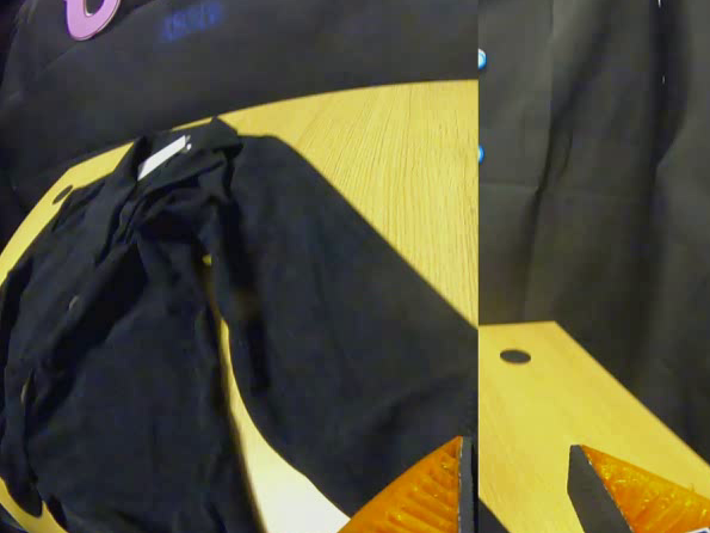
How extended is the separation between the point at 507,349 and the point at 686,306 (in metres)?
0.505

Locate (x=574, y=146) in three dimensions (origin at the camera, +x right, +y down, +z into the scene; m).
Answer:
(0.456, -0.317, 0.732)

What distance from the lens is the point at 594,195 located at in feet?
2.476

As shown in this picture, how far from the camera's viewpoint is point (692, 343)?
0.643m

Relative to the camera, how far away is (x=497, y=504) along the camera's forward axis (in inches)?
11.28

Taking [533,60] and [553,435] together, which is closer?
[553,435]

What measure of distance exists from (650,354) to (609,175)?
0.536m

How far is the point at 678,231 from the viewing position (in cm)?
68.3

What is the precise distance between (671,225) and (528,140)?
420mm

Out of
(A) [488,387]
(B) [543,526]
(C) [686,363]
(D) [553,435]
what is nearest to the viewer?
(B) [543,526]

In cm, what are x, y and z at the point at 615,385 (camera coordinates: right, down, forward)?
(36.2, 18.9, 44.4)

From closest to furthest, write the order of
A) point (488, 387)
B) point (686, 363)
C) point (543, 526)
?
point (543, 526)
point (488, 387)
point (686, 363)

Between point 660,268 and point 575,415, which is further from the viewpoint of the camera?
point 660,268

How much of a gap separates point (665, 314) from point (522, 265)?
1.334 ft

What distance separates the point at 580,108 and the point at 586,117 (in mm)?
29

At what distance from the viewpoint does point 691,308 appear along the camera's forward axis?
25.56 inches

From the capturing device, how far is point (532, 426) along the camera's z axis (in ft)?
1.302

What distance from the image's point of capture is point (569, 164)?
0.742 meters

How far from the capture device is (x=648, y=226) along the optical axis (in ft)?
2.512

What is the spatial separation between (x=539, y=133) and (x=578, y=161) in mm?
115

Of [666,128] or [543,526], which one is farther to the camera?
[666,128]

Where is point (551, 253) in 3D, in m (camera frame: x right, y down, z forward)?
(0.428, -0.040, 0.787)

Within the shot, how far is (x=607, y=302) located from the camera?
81.0 cm
